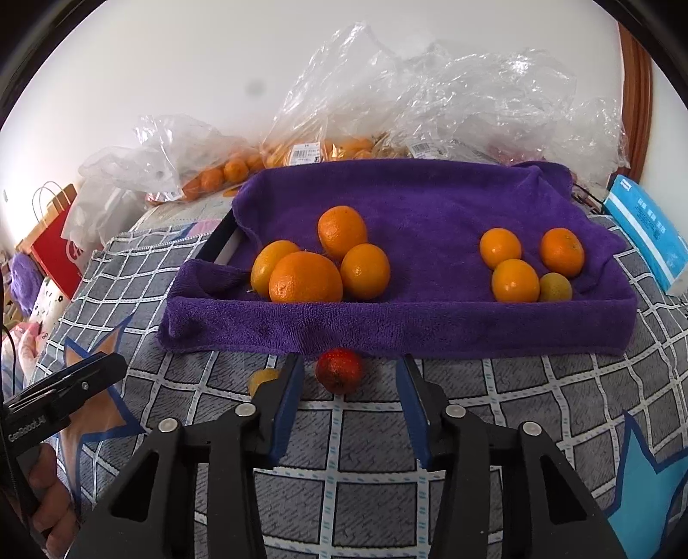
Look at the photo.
spatial distance the spot at column 179, row 327 to the spot at column 450, row 96 (centimetres) = 35.6
depth to the spot at column 179, row 327 (centimetres) = 14.6
lens-to-spot at column 367, row 423 distance (centimetres) = 12.0
the spot at column 315, row 169 camera range (centimetres) = 26.7
camera range to the spot at column 368, row 171 (centimetres) = 26.3
range offset the spot at column 450, row 96 behind the spot at column 311, row 473 (centimetres) = 13.2
distance camera to the spot at column 341, row 88 (centimetres) = 28.7
